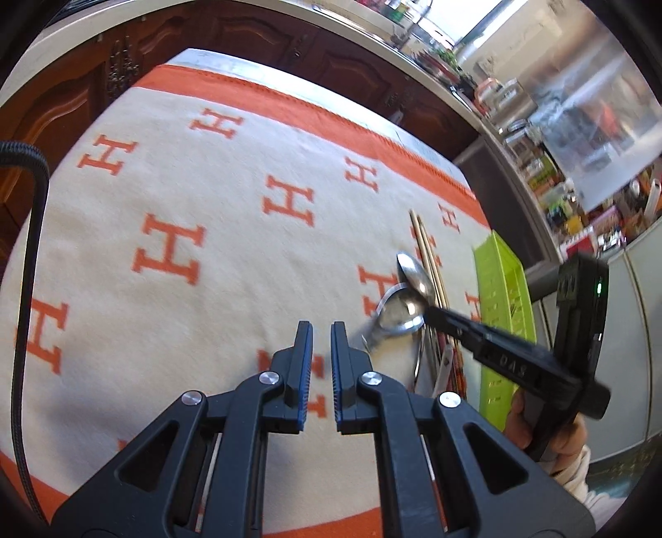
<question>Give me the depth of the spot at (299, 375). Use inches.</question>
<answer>About 3.2 inches</answer>
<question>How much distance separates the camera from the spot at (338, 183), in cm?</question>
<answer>About 25.9 centimetres</answer>
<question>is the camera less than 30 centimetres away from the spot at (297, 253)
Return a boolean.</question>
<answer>True</answer>
